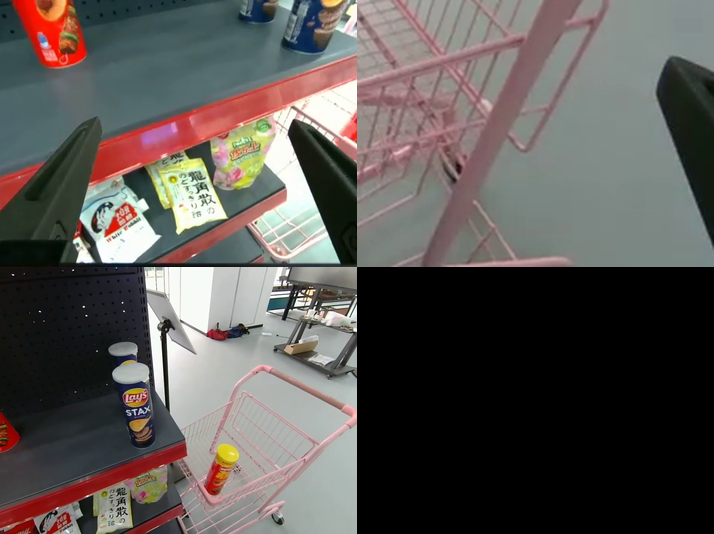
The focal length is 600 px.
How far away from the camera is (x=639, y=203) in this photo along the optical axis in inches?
56.15

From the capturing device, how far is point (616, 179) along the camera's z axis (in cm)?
145.4

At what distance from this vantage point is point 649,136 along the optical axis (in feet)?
5.086

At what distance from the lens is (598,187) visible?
4.689ft

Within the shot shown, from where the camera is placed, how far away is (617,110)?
5.175 ft

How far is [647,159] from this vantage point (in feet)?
4.940

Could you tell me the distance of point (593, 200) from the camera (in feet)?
4.617

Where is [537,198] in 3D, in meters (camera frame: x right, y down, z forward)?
(-0.006, 0.143, 1.379)

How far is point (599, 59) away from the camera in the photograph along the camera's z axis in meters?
1.684

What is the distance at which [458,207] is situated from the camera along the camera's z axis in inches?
26.95
